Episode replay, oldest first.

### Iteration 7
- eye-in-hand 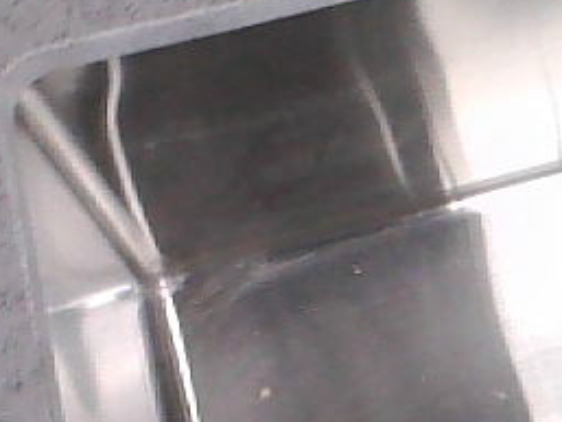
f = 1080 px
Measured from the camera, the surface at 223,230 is 50.5 cm away.
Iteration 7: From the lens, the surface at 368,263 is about 53.1 cm away.
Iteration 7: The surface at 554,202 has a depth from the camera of 53.6 cm.

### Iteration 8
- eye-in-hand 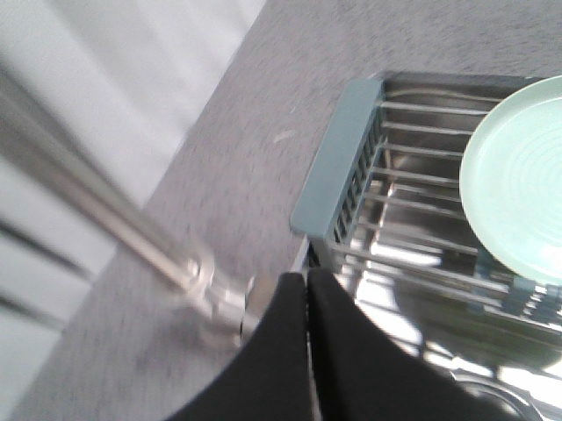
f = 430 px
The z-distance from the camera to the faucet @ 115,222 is 21.5 cm.
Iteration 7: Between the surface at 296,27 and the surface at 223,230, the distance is 15.6 cm.

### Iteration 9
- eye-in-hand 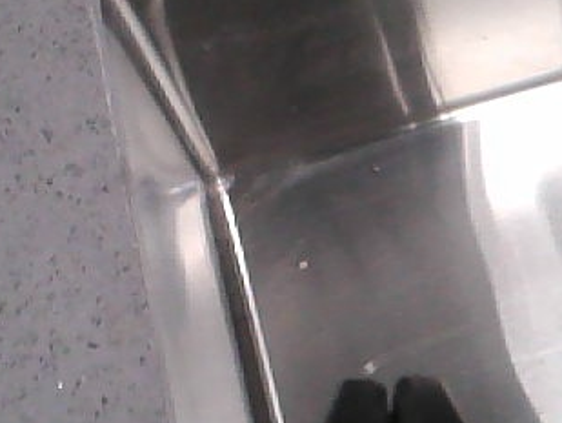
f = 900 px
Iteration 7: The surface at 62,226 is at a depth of 39.6 cm.

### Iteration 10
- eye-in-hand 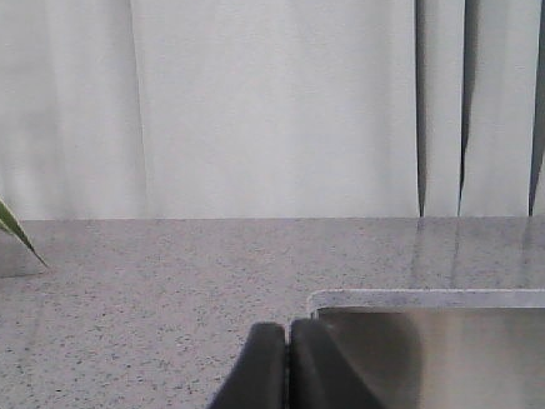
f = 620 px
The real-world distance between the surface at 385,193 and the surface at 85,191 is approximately 31.6 cm.
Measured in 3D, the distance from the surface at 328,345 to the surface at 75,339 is 32.8 cm.
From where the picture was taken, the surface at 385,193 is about 65.8 cm away.
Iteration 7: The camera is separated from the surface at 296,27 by 37.1 cm.
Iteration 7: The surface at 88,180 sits 42.7 cm from the camera.
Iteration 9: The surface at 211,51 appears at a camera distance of 44.3 cm.
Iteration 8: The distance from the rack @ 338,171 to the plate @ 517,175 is 16.3 cm.
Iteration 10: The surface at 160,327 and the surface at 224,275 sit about 9.2 cm from each other.
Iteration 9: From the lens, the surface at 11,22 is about 36.1 cm away.
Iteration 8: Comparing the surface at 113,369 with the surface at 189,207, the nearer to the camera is the surface at 113,369.
